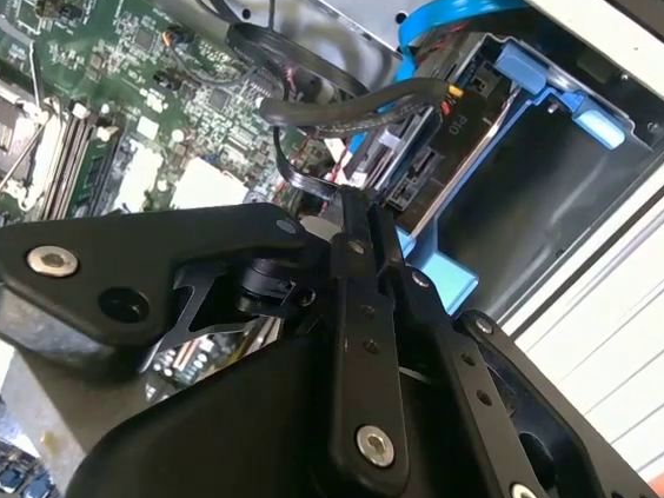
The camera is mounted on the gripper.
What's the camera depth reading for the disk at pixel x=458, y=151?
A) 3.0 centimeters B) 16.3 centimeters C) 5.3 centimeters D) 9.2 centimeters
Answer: B)
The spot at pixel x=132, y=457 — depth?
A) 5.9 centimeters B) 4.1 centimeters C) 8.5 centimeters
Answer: A)
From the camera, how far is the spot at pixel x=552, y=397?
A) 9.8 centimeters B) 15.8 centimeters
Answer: A)
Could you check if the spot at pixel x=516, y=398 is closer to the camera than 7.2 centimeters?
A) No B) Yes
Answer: A)
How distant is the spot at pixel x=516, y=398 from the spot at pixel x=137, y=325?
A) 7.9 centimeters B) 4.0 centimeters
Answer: A)
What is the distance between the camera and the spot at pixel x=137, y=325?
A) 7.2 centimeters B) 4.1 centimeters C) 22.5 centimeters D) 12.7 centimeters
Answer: A)
